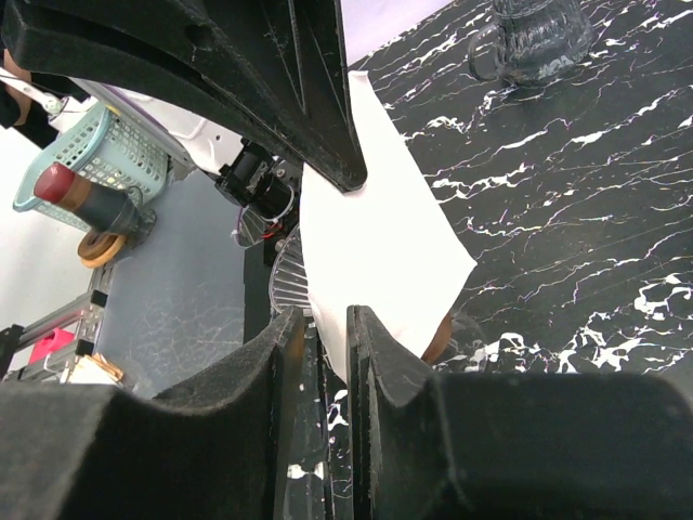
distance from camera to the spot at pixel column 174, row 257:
78.2 centimeters
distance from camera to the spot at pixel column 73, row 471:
2.9 centimeters
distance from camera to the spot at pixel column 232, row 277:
65.6 centimeters
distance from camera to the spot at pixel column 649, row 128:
41.2 centimeters
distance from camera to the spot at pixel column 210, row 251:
72.4 centimeters
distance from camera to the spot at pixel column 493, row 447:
3.1 centimeters
